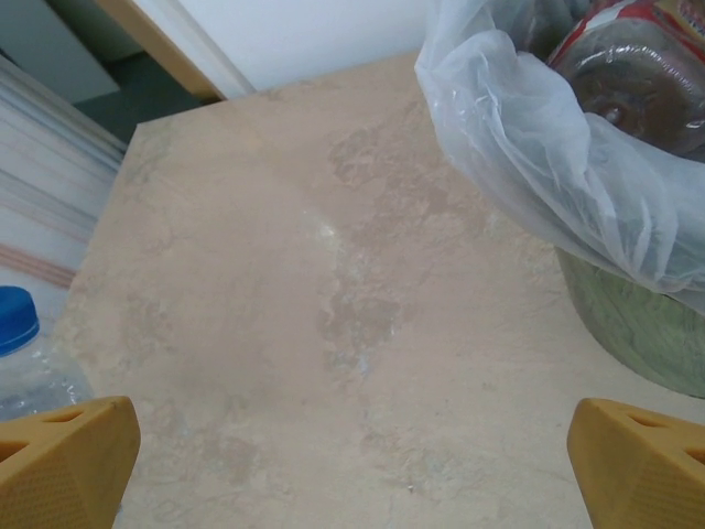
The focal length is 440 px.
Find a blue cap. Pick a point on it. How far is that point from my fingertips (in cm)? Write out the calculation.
Where the fingertips would meet: at (353, 418), depth ≈ 9.4 cm
Blue cap: at (18, 313), depth ≈ 18.7 cm
Forward = object depth - fingertip depth = 18.7 - 9.4 = 9.3 cm
Right of the fingertips ≈ -14.5 cm
Down from the fingertips ≈ -1.1 cm
Straight-line distance = √(forward² + right² + down²) = √(9.3² + (-14.5)² + (-1.1)²) = 17.3 cm
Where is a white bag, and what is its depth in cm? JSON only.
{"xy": [608, 197], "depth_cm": 10.8}
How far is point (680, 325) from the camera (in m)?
0.17
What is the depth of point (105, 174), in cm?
80.6
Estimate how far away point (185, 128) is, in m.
0.72
